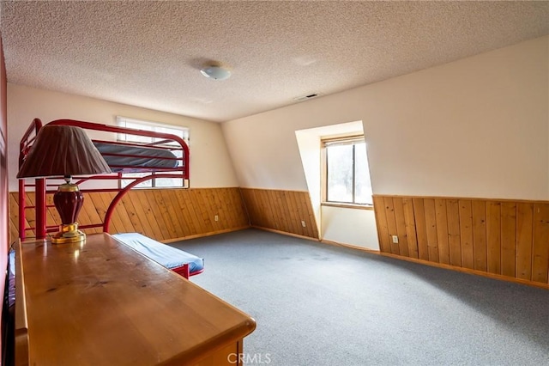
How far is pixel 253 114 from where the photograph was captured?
14.4ft

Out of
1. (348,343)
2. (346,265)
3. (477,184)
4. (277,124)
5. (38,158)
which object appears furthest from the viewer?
(277,124)

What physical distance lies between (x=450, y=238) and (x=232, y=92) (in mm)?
3194

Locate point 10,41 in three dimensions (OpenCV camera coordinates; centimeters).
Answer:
(-208, -111, 206)

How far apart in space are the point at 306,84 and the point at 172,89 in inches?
63.6

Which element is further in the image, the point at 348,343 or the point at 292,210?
the point at 292,210

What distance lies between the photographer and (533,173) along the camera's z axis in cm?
241

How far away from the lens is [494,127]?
246 cm

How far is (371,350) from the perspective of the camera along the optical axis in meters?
1.75

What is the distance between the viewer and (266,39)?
6.62 ft

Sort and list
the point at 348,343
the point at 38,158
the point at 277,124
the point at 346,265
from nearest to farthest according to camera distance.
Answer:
the point at 38,158, the point at 348,343, the point at 346,265, the point at 277,124

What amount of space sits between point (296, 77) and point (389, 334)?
2454 mm

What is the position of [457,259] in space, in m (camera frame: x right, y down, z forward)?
(2.21, 0.92, 3.16)

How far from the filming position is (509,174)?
8.33ft

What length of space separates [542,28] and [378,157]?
1785 millimetres

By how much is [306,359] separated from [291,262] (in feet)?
6.21

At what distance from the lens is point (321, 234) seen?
476cm

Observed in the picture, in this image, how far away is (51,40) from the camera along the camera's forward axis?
2.06 metres

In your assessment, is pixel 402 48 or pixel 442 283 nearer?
pixel 402 48

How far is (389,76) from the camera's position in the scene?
2766 millimetres

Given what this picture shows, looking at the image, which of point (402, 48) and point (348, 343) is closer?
point (348, 343)

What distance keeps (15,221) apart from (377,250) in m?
4.83

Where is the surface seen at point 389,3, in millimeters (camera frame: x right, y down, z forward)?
(704, -1104, 1609)
